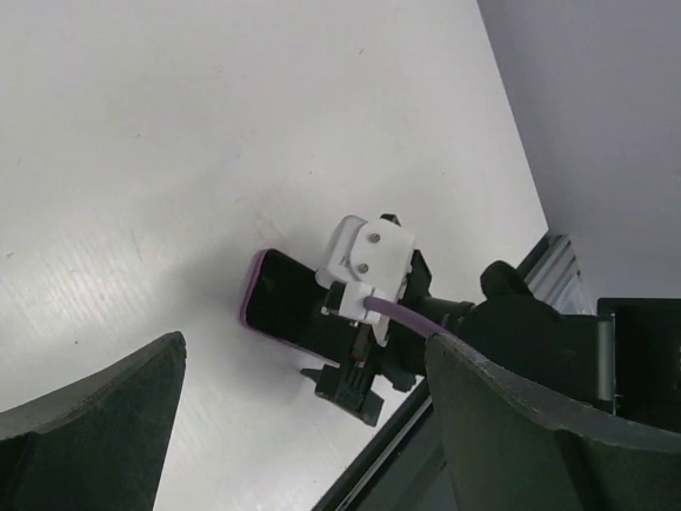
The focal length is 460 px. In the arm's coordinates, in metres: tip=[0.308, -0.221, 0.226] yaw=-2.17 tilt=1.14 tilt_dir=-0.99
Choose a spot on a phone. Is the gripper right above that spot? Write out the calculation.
Phone: at (285, 297)
Where the gripper would land: (107, 342)
Error right in the picture ≈ 0.143 m
Error up in the picture ≈ 0.038 m
Picture right, in the arm's axes = (cos(yaw), sin(yaw)) = (cos(-2.17), sin(-2.17)) = (-0.564, -0.826)
Picture up, in the arm's axes = (-sin(yaw), cos(yaw)) = (0.826, -0.564)
Move = error right × picture right + error up × picture up = 0.143 × (-0.564, -0.826) + 0.038 × (0.826, -0.564) = (-0.049, -0.140) m
Target = tip + move = (0.308, -0.221) + (-0.049, -0.140) = (0.259, -0.361) m
Length of the move = √((-0.049)² + (-0.140)²) = 0.148 m
Lined up (within 0.02 m)? 0.148 ≥ 0.02, so no
